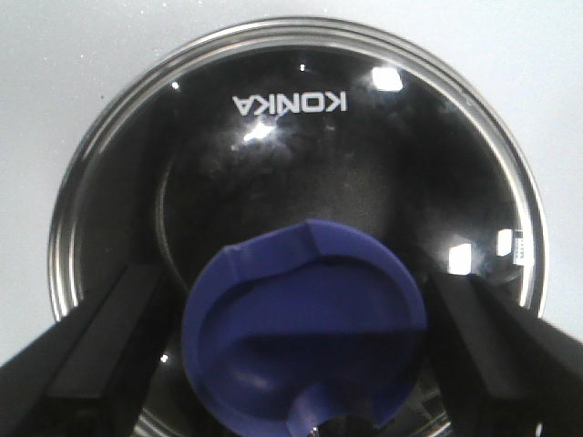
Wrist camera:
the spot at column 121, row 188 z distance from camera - 158 mm
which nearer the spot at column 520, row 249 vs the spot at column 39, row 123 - the spot at column 520, row 249
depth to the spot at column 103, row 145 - 149 mm
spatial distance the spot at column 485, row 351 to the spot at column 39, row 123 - 234 mm
